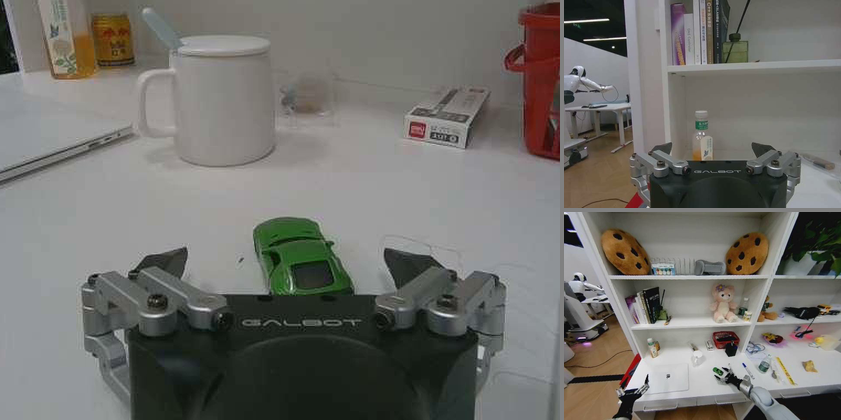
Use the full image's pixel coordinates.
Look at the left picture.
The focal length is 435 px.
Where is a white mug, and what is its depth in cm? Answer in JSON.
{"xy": [217, 98], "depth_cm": 33.7}
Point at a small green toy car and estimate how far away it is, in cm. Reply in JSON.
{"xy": [301, 257], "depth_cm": 20.4}
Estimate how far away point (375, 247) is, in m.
0.251
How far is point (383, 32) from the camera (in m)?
0.576
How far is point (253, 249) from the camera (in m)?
0.250
